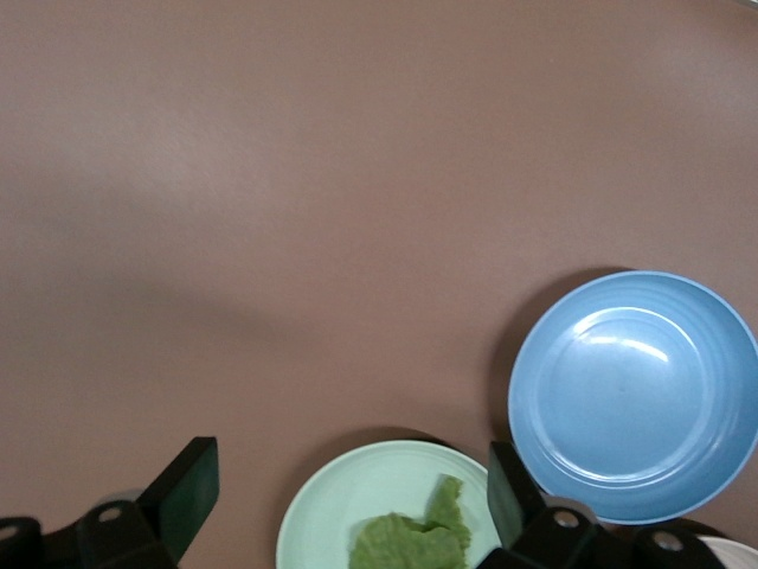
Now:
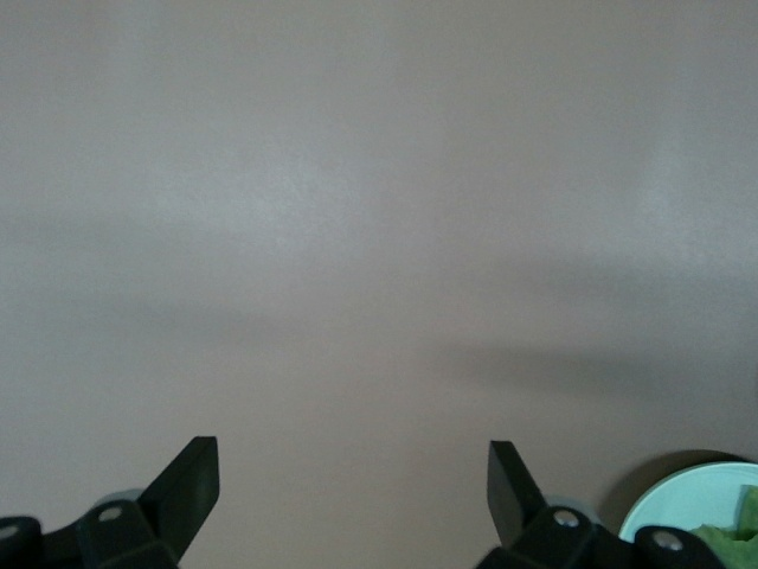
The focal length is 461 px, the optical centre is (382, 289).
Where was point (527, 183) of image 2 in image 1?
[276, 82]
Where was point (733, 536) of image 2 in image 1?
[420, 527]
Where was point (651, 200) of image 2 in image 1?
[407, 135]
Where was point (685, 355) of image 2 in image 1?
[411, 318]
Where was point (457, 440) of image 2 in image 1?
[141, 367]
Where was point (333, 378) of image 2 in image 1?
[4, 262]
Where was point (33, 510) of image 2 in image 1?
out of view
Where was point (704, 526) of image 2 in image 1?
[392, 515]
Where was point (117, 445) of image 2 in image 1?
out of view
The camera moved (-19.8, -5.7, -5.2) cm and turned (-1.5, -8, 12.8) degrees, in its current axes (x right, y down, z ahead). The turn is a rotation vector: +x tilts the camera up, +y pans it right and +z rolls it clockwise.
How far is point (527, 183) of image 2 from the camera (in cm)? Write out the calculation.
Same point in image 1: (276, 82)
Lens distortion: small
Corrected for the turn = (276, 82) rotated by (1.5, 8, -12.8) degrees = (297, 95)
Parallax in x = 297 - 527 = -230 px
Pixels from centre = 297 - 382 = -85 px
Depth = (focal length · move right - pixels from centre · move ahead) / parallax = (461 · (-19.8) - (-85) · (-5.2)) / (-230) = (-9127.8 - 442) / (-230) = -9569.8 / (-230) = 41.6 cm
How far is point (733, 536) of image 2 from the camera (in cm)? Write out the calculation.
Same point in image 1: (420, 527)
Lens distortion: small
Corrected for the turn = (420, 527) rotated by (1.5, 8, -12.8) degrees = (536, 497)
Parallax in x = 536 - 733 = -197 px
Pixels from centre = 536 - 382 = 154 px
Depth = (focal length · move right - pixels from centre · move ahead) / parallax = (461 · (-19.8) - 154 · (-5.2)) / (-197) = (-9127.8 - (-800.8)) / (-197) = -8327 / (-197) = 42.3 cm
